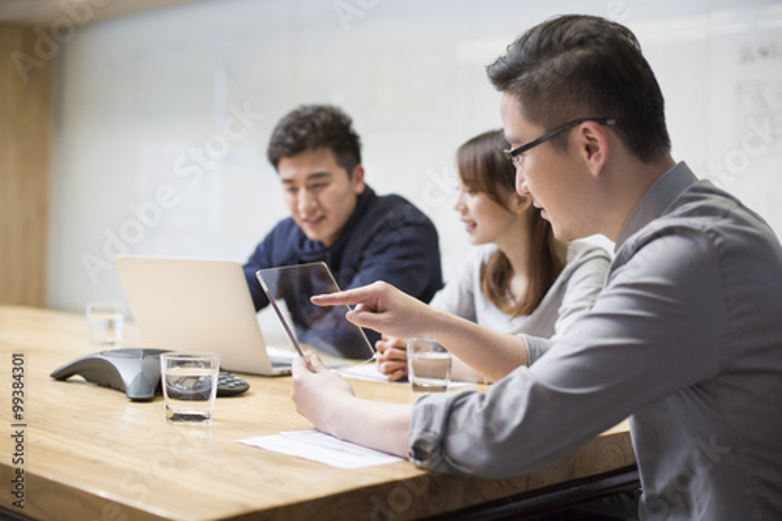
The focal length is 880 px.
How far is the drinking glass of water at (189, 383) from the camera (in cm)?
150.3
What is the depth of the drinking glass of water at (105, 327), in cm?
253.9
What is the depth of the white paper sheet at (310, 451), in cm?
129.9
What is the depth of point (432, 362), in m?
1.76
